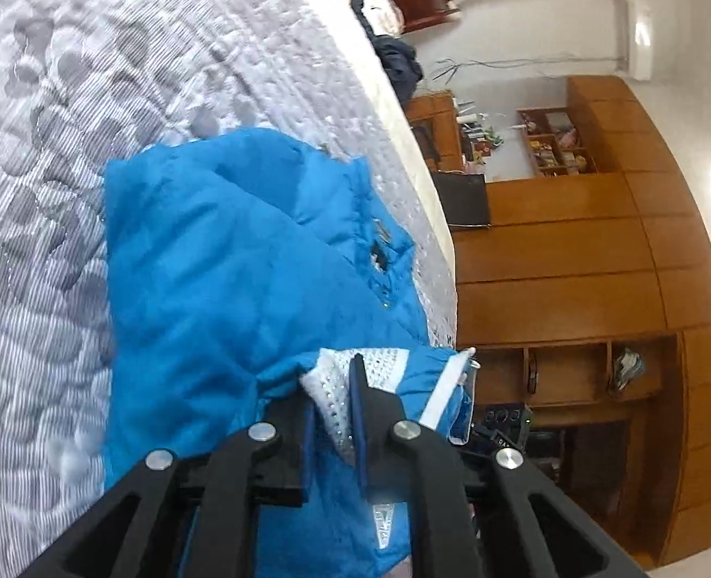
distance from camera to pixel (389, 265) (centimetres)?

38.5

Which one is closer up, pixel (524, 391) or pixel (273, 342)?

pixel (273, 342)

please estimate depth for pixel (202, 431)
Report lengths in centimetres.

9.5

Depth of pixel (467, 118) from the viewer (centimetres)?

243.5

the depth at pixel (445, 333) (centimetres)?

70.9

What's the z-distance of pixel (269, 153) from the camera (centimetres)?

18.0

